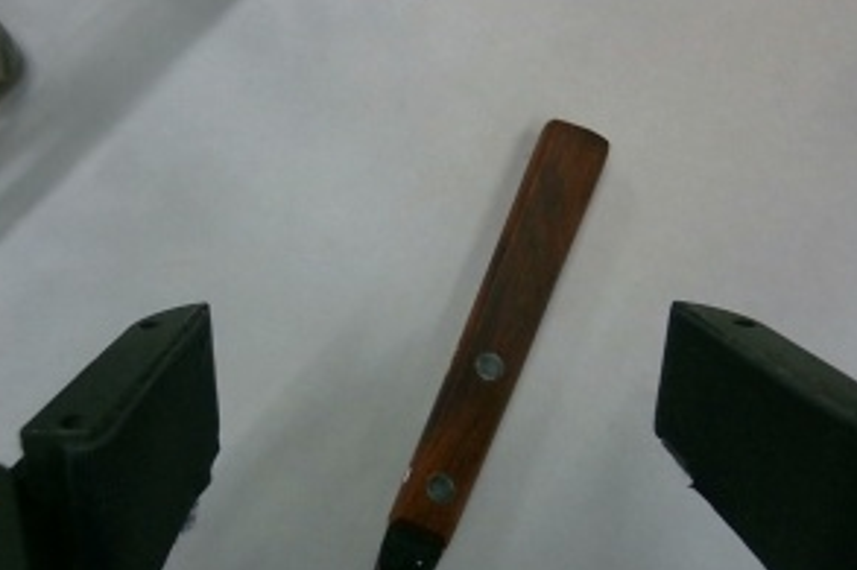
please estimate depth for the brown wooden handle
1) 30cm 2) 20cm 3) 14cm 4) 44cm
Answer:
3) 14cm
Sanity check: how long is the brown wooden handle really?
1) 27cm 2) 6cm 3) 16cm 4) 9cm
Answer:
4) 9cm
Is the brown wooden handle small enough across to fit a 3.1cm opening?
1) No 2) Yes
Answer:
2) Yes
